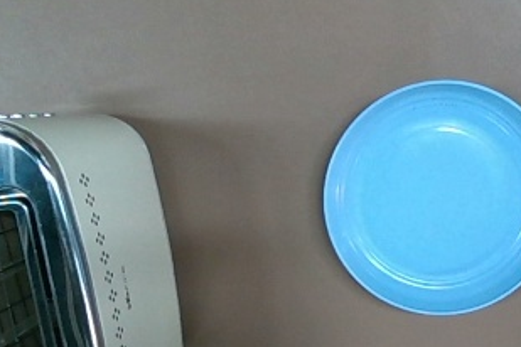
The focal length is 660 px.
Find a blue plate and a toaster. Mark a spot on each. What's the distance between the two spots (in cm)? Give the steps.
Blue plate: pixel (444, 181), depth ≈ 55.6 cm
Toaster: pixel (36, 206), depth ≈ 39.4 cm
Gap in the image plane ≈ 27.0 cm
Depth gap = 55.6 − 39.4 = 16.2 cm
Total distance = √(gap in the image plane² + depth gap²) = √(27.0² + 16.2²) = 31.5 cm
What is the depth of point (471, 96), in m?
0.536
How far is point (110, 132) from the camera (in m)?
0.505
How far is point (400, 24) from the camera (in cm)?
54.3
